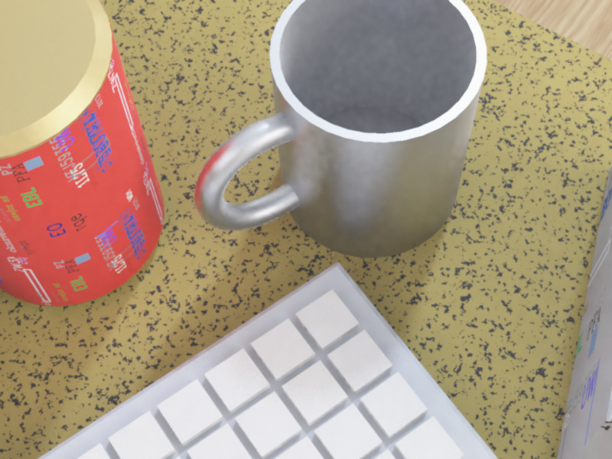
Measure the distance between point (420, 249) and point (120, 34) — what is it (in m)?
0.163

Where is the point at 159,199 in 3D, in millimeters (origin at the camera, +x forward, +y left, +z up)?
(368, 55, 11)

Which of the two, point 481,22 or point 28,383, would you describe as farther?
point 481,22

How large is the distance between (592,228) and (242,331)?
5.54 inches

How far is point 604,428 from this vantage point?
27.1 cm

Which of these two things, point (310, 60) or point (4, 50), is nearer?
point (4, 50)

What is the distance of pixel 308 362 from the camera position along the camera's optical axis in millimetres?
340

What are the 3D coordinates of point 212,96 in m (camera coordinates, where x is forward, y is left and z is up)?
(0.410, 0.039, 0.055)

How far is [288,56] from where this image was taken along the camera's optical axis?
0.339 m

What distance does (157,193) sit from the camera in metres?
0.363

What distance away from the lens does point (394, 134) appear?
303mm

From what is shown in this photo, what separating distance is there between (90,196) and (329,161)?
7.7 centimetres

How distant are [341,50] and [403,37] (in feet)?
0.078

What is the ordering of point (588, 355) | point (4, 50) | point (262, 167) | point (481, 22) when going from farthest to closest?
point (481, 22) → point (262, 167) → point (588, 355) → point (4, 50)

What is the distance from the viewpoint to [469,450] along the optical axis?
1.063ft

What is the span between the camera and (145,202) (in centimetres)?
34.8

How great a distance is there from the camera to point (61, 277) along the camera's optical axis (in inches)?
13.43
